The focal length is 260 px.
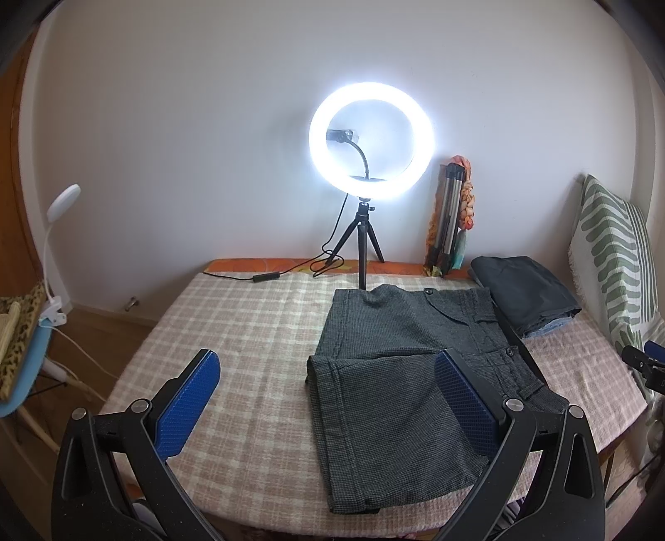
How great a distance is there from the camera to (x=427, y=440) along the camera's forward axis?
25.8 centimetres

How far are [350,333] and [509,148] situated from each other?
0.668 metres

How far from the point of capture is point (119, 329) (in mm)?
931

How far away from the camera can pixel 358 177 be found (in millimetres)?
553

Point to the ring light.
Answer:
(372,142)

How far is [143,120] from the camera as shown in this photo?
1.750ft

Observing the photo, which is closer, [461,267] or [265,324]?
[265,324]

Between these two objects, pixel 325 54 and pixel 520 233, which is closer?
pixel 325 54

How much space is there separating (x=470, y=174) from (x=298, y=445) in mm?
686

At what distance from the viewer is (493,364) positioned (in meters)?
0.357

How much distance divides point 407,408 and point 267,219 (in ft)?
1.934

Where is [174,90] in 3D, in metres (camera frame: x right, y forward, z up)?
(-0.441, 0.494, 0.533)

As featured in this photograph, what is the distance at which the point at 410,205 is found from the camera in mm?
648

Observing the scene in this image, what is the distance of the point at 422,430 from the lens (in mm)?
271

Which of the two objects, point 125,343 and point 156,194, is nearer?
point 156,194

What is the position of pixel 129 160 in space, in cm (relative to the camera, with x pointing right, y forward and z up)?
(-65.8, 59.9, 38.3)

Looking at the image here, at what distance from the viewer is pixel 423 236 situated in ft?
2.261

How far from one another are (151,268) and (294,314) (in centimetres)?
67.3
